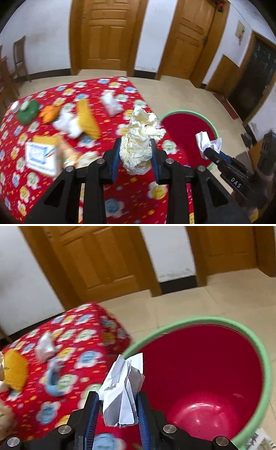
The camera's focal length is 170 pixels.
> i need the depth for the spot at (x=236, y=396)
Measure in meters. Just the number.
0.32
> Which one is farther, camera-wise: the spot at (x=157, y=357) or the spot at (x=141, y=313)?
spot at (x=141, y=313)
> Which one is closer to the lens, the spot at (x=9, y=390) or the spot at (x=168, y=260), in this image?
spot at (x=9, y=390)
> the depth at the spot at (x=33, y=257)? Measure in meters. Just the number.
1.29
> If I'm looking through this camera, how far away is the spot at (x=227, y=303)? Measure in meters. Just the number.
1.22
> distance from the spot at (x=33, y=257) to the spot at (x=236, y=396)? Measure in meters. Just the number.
1.78
